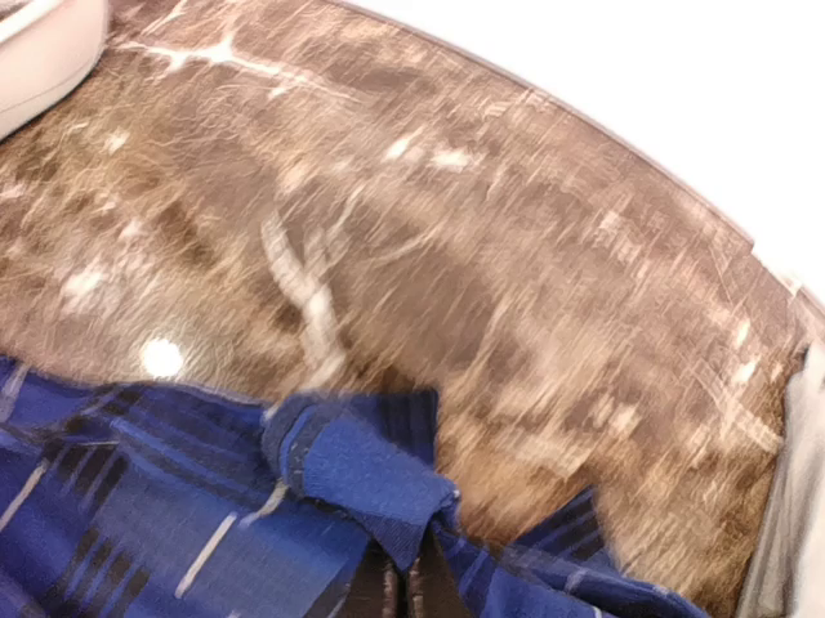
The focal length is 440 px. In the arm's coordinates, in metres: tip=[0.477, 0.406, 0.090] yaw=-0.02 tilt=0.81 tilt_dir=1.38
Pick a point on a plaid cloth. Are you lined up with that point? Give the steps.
Plaid cloth: pixel (156, 498)
Where the gripper would land if it went straight down: (402, 533)
Error right in the picture ≈ -0.086 m
Error up in the picture ≈ -0.004 m
Picture right, in the arm's axes = (cos(yaw), sin(yaw)) = (cos(-0.02), sin(-0.02)) = (1.000, -0.020)
Picture up, in the arm's axes = (-sin(yaw), cos(yaw)) = (0.020, 1.000)
Move = error right × picture right + error up × picture up = -0.086 × (1.000, -0.020) + (-0.004) × (0.020, 1.000) = (-0.086, -0.002) m
New position = tip + move = (0.477, 0.406) + (-0.086, -0.002) = (0.391, 0.404) m
Length of the move = √((-0.086)² + (-0.002)²) = 0.086 m
Lined up (within 0.02 m)? 0.086 ≥ 0.02, so no
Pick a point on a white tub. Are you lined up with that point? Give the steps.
White tub: pixel (65, 35)
Where the gripper would land if it went straight down: (402, 533)
Error right in the picture ≈ -0.180 m
Error up in the picture ≈ 0.210 m
Picture right, in the arm's axes = (cos(yaw), sin(yaw)) = (cos(-0.02), sin(-0.02)) = (1.000, -0.020)
Picture up, in the arm's axes = (-sin(yaw), cos(yaw)) = (0.020, 1.000)
Move = error right × picture right + error up × picture up = -0.180 × (1.000, -0.020) + 0.210 × (0.020, 1.000) = (-0.176, 0.214) m
New position = tip + move = (0.477, 0.406) + (-0.176, 0.214) = (0.301, 0.620) m
Length of the move = √((-0.176)² + 0.214²) = 0.277 m
Lined up (within 0.02 m)? 0.277 ≥ 0.02, so no
